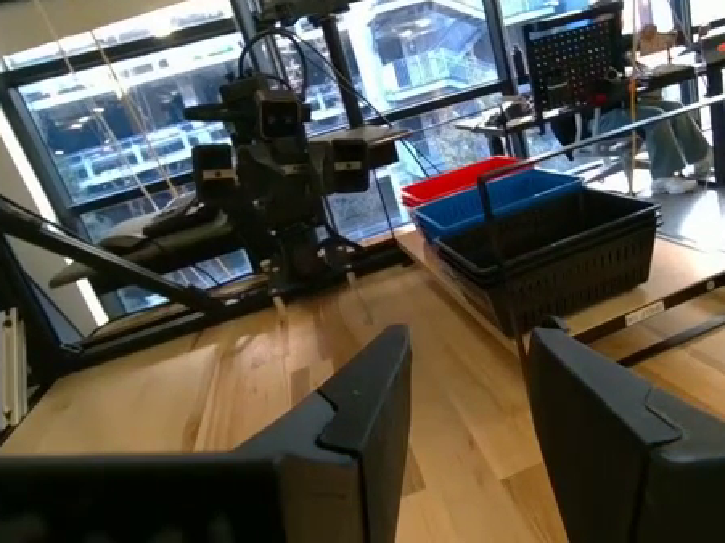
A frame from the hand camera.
Question: What's the forward offset of the black basket at (579, 244) from the fingertips along the tool axis? Tell me briefly.
Answer: Approximately 264 millimeters.

Question: left or right of the jaws: the black basket at (579, 244)
Tell me briefly.
Answer: right

